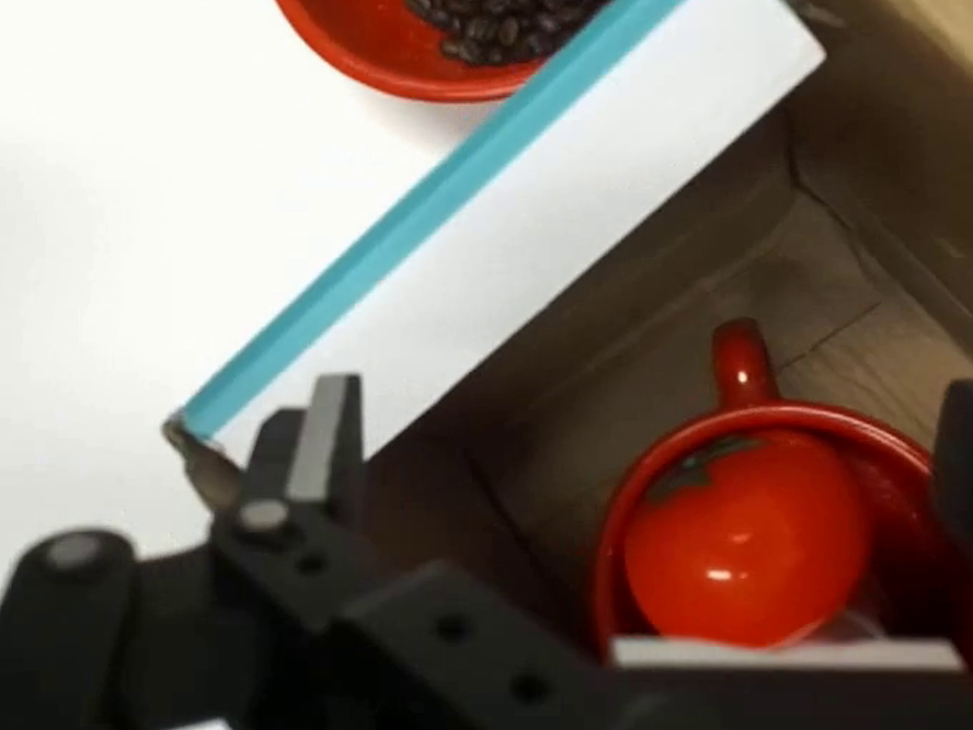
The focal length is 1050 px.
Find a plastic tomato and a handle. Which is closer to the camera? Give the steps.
Plastic tomato: at (746, 544), depth ≈ 22.9 cm
Handle: at (741, 359), depth ≈ 26.3 cm
Compare the depths: 22.9 < 26.3
Closer: plastic tomato
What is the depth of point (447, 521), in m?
0.291
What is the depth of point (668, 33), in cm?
18.6
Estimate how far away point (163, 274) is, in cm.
41.0
